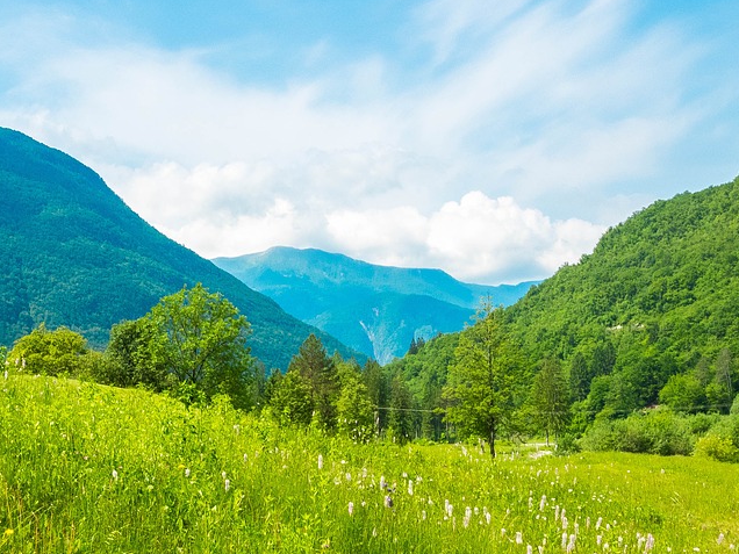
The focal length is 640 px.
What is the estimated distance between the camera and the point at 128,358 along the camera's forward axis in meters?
57.4

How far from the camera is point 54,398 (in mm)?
7614

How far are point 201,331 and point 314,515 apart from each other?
44994 millimetres

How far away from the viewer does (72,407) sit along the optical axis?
691cm

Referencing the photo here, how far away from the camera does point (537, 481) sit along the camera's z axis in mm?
13016

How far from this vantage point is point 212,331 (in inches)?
1856

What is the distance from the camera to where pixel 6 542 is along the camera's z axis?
3.51m

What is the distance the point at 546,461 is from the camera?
19342 mm

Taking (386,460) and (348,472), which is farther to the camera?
(386,460)

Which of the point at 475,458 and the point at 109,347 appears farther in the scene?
the point at 109,347

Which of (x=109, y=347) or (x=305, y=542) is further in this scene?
(x=109, y=347)

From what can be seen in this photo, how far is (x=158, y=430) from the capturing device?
252 inches

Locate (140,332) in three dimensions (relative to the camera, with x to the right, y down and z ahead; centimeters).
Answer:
(-2125, 529, 5543)

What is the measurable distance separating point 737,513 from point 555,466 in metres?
3.84

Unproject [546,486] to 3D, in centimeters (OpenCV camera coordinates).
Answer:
(304, 384, 1260)

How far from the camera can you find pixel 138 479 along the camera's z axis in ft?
15.9

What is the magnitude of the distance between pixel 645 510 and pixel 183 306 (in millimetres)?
40792

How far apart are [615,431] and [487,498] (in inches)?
2544

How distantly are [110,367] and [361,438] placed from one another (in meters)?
52.5

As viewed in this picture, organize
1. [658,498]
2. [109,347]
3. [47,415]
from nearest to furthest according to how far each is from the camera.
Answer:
[47,415], [658,498], [109,347]

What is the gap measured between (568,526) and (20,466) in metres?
6.49

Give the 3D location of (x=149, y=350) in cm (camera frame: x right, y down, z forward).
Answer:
(-1756, 593, 4786)

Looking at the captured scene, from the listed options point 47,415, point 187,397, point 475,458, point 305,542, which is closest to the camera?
point 305,542
